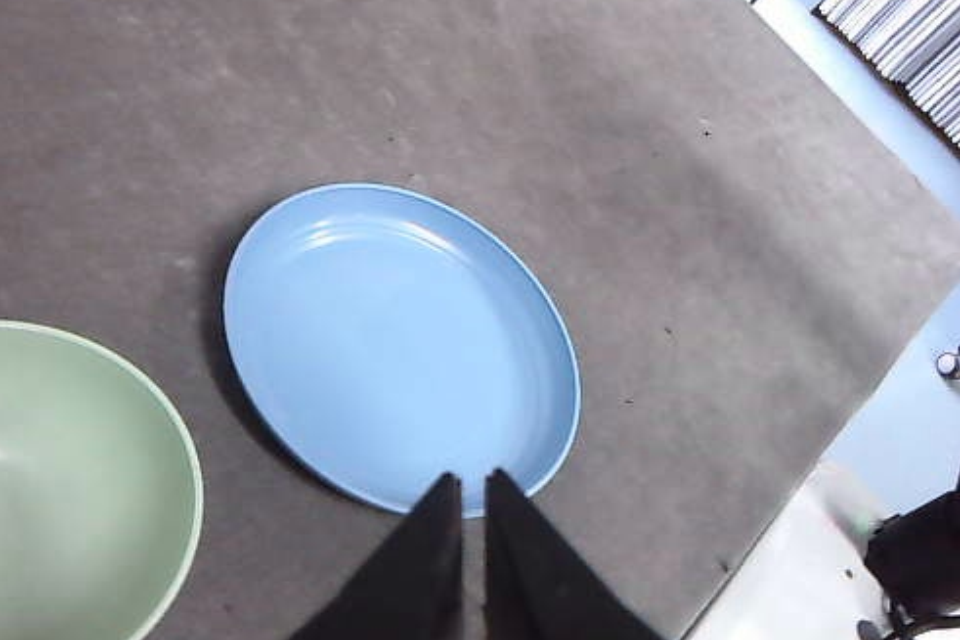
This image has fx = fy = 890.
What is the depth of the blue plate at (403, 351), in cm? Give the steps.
True span ≈ 19.9 cm
Edges: (264, 214), (538, 488)
Span in pixels = √((538 - 264)² + (488 - 214)²) = 387 px
Depth = focal length × true span / span in pixels = 890 × 19.9 / 387 = 45.8 cm
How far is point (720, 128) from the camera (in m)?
0.816
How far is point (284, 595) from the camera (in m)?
0.378
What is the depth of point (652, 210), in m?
0.684
